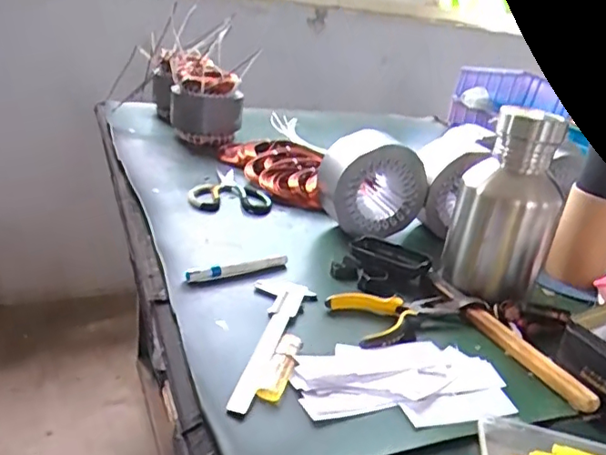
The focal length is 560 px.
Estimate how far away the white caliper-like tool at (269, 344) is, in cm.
57.8
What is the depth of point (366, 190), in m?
0.820
